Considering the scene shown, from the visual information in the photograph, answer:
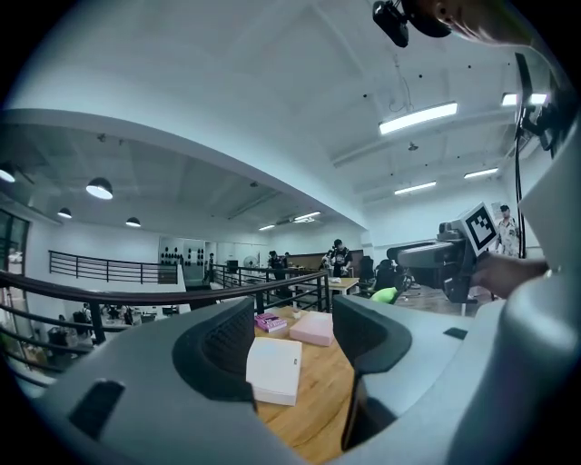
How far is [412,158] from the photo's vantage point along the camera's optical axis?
2666 mm

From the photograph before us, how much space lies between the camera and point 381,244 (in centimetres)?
458.1

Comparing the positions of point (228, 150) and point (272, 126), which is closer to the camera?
point (228, 150)

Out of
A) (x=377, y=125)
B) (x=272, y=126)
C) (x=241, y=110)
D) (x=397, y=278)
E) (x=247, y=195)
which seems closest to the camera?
(x=397, y=278)

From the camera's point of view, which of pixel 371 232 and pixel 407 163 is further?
pixel 371 232

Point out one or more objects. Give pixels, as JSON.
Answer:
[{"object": "cream box", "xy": [274, 370]}]

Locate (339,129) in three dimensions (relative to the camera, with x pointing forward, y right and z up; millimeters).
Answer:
(2258, 938, 1999)

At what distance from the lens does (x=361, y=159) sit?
3.002 m

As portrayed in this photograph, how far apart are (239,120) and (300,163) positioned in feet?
3.596

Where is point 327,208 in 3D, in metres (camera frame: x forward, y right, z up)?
(2.568, 0.673, 0.435)

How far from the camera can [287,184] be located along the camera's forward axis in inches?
66.79

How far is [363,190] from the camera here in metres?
4.078

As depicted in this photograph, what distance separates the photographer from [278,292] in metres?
3.099

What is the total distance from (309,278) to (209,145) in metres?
1.839

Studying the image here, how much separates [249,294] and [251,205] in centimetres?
456.4

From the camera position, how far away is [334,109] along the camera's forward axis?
6.053 feet

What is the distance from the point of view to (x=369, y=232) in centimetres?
488.0

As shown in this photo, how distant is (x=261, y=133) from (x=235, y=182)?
2.713m
